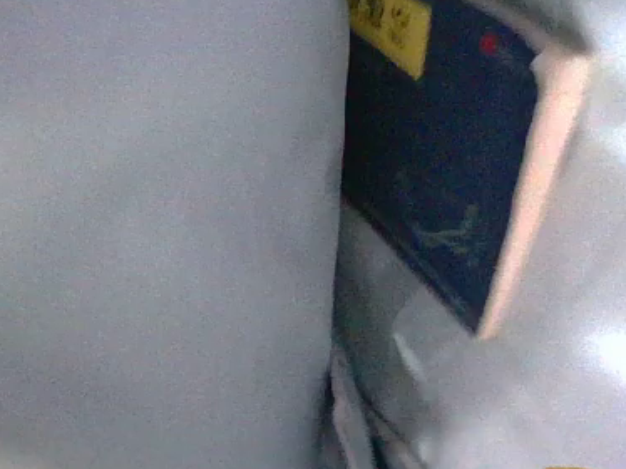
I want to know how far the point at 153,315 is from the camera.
Roughly 7.8 inches from the viewpoint.
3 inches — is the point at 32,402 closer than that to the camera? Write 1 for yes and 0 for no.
0
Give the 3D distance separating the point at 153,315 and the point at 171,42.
The distance is about 3.2 inches.
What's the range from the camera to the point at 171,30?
Estimated at 7.1 inches.
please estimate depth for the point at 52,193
Looks like 6.9 inches.
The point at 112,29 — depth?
About 6.8 inches from the camera.
